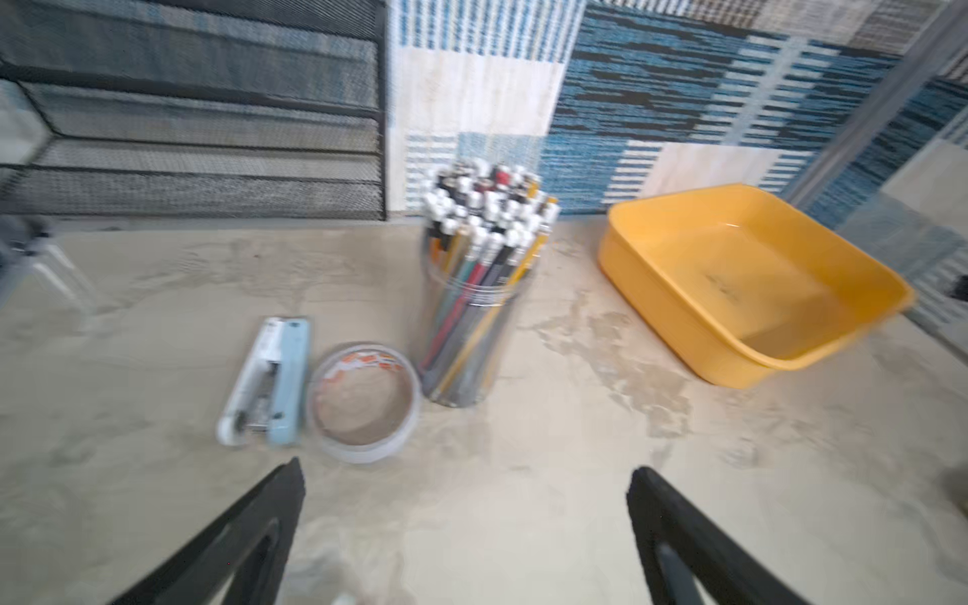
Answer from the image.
(1) Would the hand remain short of the tape roll located at x=367, y=404 following a 4 inches forward move along its axis?
(a) No (b) Yes
Solution: b
(2) Range to the stapler located at x=266, y=382?
(a) 28 inches (b) 7 inches (c) 18 inches (d) 11 inches
Solution: d
(3) Checking alignment with the tape roll located at x=367, y=404: does the arm go left or right?
(a) left (b) right
Solution: a
(4) How far do I shift left or right to line up with the stapler located at x=266, y=382?
(a) right 7 inches (b) left 7 inches
Solution: b
